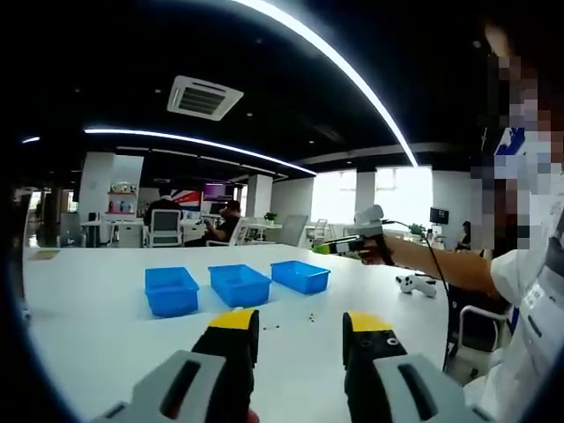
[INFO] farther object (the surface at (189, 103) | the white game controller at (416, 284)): the surface at (189, 103)
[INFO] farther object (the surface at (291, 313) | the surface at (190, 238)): the surface at (190, 238)
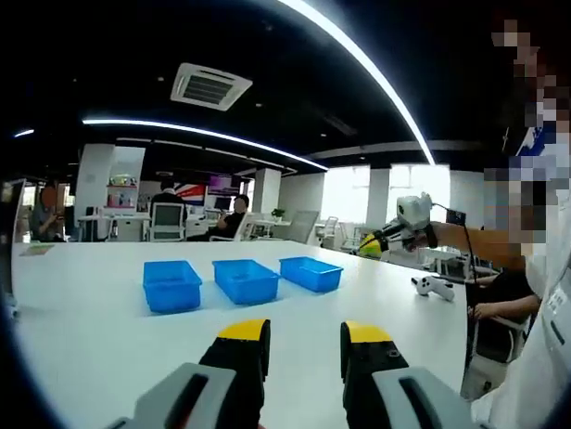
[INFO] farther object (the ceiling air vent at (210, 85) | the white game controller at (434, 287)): the ceiling air vent
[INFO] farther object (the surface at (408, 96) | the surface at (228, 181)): the surface at (228, 181)
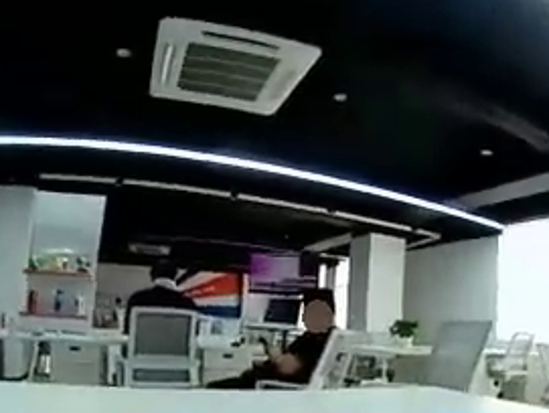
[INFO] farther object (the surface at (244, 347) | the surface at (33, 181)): the surface at (33, 181)
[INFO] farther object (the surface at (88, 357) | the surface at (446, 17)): the surface at (88, 357)
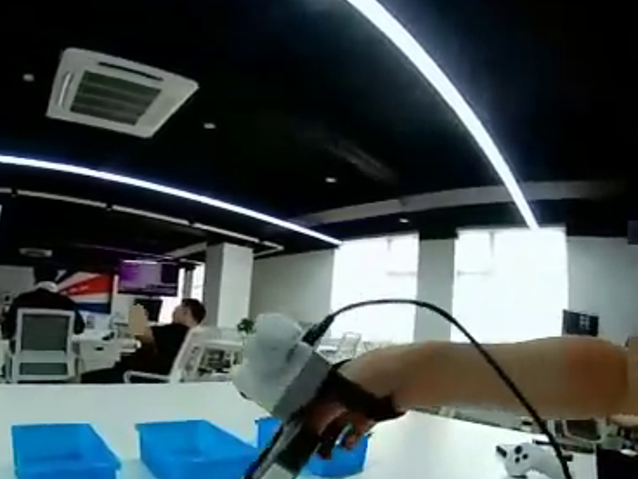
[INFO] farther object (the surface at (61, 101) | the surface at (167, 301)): the surface at (167, 301)
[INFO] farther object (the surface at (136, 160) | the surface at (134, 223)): the surface at (134, 223)
